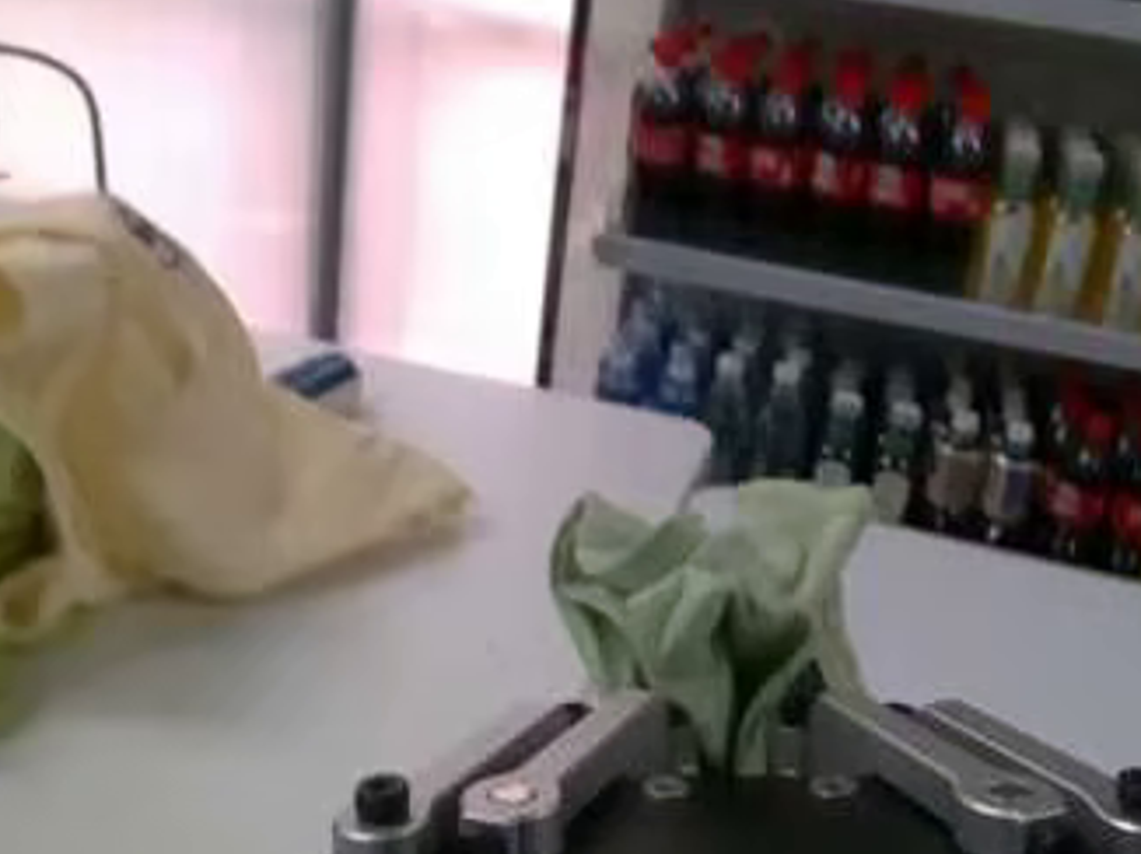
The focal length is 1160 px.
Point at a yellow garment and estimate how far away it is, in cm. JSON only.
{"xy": [127, 418], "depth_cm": 45.7}
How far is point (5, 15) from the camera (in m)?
2.213
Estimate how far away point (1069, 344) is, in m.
1.330
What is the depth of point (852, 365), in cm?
154.8
